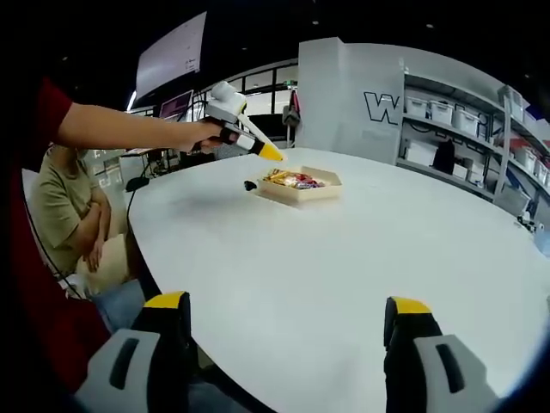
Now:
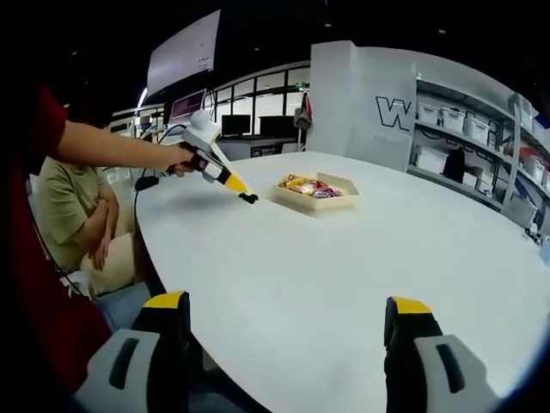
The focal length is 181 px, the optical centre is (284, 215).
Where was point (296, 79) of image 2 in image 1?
[285, 77]
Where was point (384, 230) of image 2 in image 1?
[367, 218]
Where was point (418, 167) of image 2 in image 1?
[407, 160]
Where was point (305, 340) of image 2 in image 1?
[284, 321]
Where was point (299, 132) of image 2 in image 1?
[288, 129]
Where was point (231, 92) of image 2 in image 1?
hidden
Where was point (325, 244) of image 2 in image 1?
[306, 232]
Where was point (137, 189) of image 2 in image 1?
[130, 190]
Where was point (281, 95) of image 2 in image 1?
[269, 94]
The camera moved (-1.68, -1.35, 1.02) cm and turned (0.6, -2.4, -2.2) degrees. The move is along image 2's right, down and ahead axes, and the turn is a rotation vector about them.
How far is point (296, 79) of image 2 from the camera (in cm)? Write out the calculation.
Same point in image 1: (285, 77)
Lens distortion: too large to triangulate
Estimated depth ≈ 301.0 cm
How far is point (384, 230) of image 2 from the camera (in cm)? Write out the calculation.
Same point in image 1: (367, 218)
Lens distortion: too large to triangulate
Estimated depth ≈ 31.2 cm
